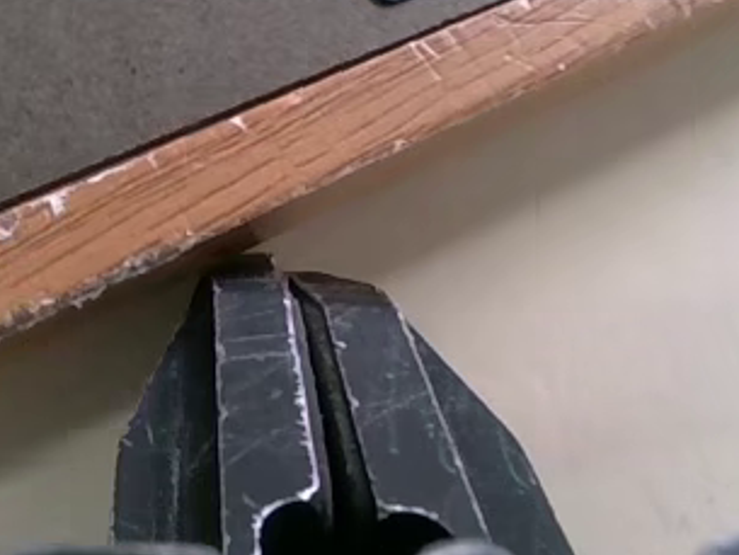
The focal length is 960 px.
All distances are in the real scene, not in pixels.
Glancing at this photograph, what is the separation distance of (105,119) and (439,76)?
0.035 metres

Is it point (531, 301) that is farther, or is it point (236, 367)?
point (531, 301)

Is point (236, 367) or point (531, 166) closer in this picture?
point (236, 367)

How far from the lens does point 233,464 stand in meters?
0.066

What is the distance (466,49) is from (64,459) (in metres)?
0.063

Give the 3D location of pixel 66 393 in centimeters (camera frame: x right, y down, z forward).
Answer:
(-3.4, 1.3, 10.4)

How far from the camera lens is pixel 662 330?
0.419 feet

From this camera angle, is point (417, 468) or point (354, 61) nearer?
point (417, 468)

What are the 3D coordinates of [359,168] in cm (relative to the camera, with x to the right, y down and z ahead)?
(-0.1, -1.1, 9.7)

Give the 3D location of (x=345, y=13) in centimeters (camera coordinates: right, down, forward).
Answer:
(-0.3, -2.8, 10.1)

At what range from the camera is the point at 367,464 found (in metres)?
0.068

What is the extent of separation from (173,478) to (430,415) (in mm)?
20

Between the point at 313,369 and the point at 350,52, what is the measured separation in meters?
0.036

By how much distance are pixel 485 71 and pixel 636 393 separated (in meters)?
0.046

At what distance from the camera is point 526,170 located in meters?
0.130

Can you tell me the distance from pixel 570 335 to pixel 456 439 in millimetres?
54

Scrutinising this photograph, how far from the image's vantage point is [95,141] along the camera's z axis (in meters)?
0.088

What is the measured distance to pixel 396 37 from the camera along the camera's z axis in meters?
0.102

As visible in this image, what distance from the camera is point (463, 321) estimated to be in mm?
120

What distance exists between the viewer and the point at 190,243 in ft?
0.292

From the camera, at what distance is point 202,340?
8.6 centimetres
